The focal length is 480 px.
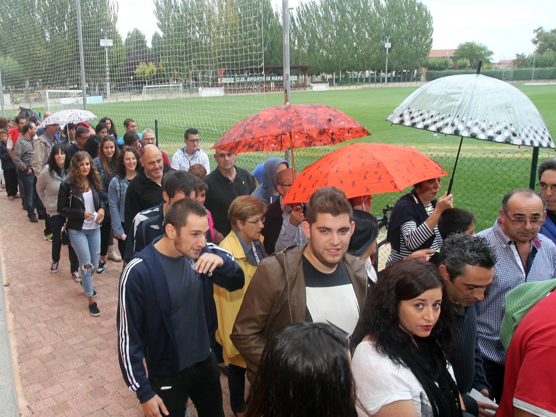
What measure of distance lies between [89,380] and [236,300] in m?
1.87

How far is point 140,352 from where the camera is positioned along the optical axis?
2.76m

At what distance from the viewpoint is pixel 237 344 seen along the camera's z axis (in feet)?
8.99

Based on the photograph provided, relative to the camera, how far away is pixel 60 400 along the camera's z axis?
13.7 feet

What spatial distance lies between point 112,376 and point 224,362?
1.07 metres

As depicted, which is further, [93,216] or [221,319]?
[93,216]

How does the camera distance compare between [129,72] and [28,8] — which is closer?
[129,72]

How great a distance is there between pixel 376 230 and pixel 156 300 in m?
1.64

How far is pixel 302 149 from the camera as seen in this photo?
614 inches

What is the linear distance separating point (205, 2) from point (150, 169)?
4516mm

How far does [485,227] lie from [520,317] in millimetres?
6144

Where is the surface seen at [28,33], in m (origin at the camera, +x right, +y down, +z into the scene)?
(-8.63, -6.05, 16.65)

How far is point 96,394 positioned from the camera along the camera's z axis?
4.25m

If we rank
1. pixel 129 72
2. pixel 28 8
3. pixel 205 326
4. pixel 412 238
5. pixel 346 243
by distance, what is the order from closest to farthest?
pixel 346 243
pixel 205 326
pixel 412 238
pixel 129 72
pixel 28 8

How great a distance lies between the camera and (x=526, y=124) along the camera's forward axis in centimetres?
341

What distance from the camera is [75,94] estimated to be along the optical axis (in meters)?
14.7

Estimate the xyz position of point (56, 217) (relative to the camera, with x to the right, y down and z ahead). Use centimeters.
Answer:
(-308, 13, 670)

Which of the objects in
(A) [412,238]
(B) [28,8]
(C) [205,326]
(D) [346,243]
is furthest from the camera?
(B) [28,8]

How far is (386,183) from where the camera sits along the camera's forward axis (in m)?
3.34

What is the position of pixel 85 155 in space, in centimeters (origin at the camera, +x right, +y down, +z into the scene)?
(-233, -64, 583)

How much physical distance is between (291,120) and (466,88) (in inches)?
52.8

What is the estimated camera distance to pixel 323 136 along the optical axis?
4.82 m

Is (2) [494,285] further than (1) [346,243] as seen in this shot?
Yes
